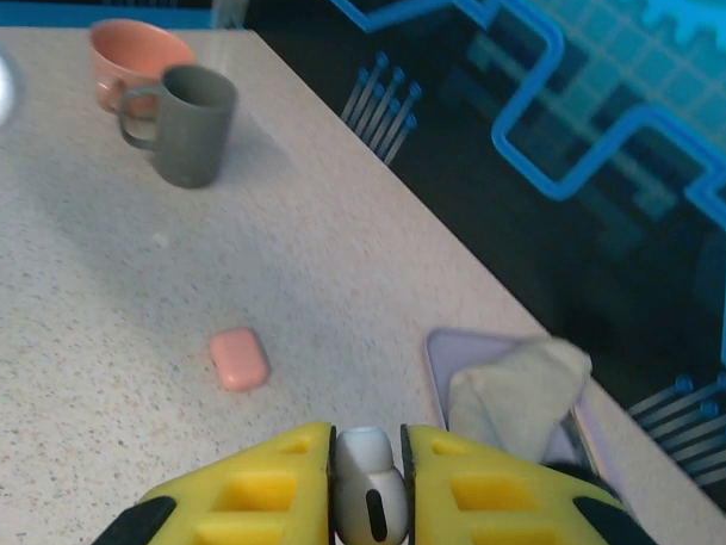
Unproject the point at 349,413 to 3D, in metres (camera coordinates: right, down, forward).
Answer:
(-0.013, 0.137, 0.453)

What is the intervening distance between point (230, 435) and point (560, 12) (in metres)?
0.56

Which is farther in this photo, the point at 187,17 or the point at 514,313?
the point at 187,17

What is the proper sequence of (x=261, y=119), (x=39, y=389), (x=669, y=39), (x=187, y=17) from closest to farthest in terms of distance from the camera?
(x=39, y=389) → (x=669, y=39) → (x=261, y=119) → (x=187, y=17)

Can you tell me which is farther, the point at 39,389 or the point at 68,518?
the point at 39,389

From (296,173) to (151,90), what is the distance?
218 mm

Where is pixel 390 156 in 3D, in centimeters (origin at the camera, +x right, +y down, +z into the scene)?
(4.4, -18.4, 74.3)

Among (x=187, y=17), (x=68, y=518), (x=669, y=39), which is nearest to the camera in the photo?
(x=68, y=518)

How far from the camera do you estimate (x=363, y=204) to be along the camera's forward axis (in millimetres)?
665

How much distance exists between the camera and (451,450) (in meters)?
0.08

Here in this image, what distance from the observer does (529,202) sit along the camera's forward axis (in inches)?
24.27

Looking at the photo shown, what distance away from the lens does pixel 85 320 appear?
405 mm

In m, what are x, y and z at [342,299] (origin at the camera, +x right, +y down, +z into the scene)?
(-0.023, 0.032, 0.539)

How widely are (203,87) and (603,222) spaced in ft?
1.62

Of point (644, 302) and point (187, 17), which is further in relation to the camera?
point (187, 17)

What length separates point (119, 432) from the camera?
14.25 inches

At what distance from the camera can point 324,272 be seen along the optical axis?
0.55 meters

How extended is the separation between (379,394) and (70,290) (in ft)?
1.01

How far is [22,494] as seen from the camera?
315 mm

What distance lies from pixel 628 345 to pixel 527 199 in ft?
0.74

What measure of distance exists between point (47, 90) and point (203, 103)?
20.3cm

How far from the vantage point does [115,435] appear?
0.36m

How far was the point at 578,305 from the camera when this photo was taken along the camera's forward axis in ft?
2.03
